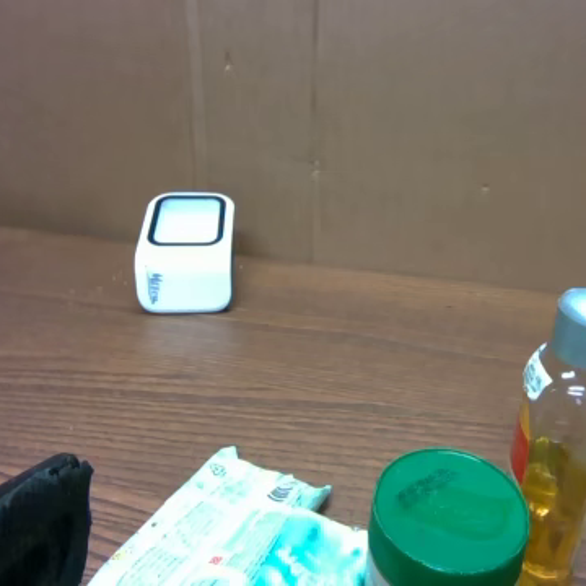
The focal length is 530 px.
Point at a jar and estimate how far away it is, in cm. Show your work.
Location: (450, 513)
Opposite edges: (371, 516), (528, 516)
Size in the image = 528 - 371 = 157 px
True size: about 6.1 cm
Depth = focal length * true size / size in the image = 530 * 6.1 / 157 = 20.6 cm
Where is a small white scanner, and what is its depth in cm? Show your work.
Location: (183, 254)
Opposite edges: (135, 252), (231, 252)
Size in the image = 231 - 135 = 96 px
True size: about 8.9 cm
Depth = focal length * true size / size in the image = 530 * 8.9 / 96 = 49.1 cm
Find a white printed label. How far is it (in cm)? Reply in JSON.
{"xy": [537, 380], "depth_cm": 22.9}
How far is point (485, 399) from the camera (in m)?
0.419
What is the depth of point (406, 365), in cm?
45.8
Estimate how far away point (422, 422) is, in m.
0.390
